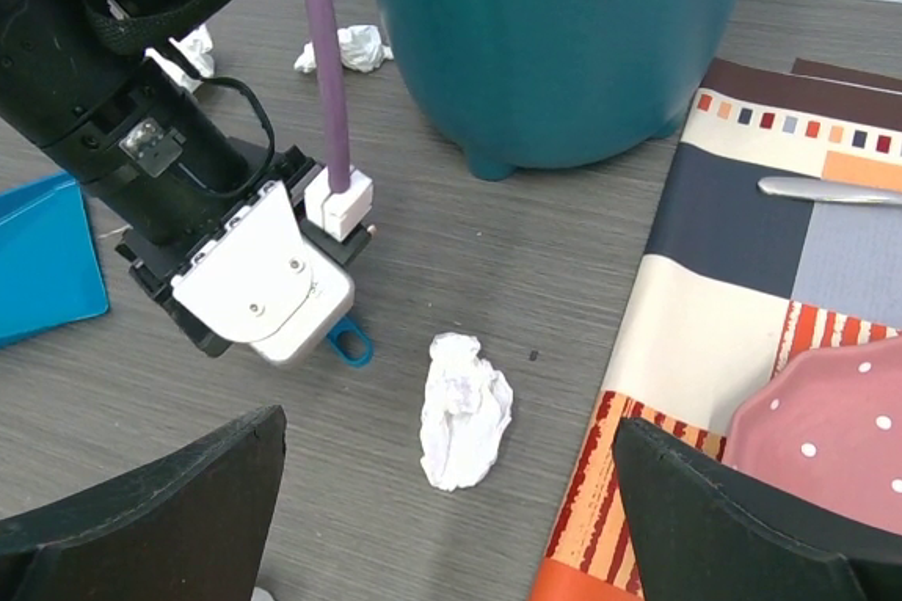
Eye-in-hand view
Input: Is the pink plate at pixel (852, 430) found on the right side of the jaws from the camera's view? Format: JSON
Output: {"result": true}
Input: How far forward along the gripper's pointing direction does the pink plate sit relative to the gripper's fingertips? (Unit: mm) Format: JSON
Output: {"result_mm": 84}
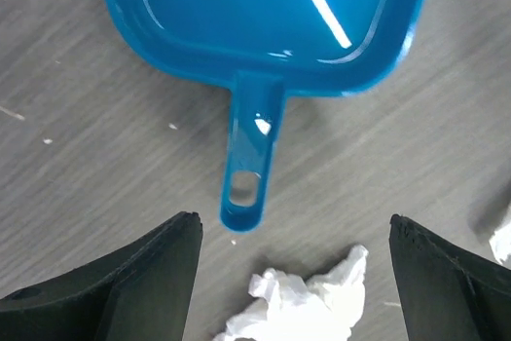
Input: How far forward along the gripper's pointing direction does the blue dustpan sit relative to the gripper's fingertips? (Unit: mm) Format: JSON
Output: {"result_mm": 72}
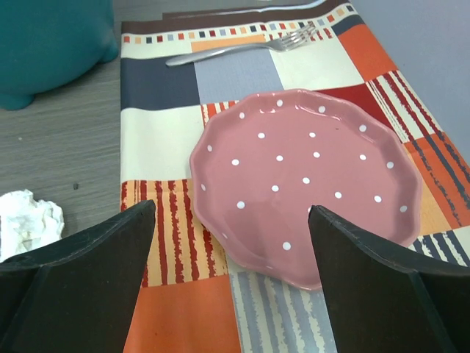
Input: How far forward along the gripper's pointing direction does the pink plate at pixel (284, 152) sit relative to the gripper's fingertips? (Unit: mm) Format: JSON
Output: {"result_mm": 111}
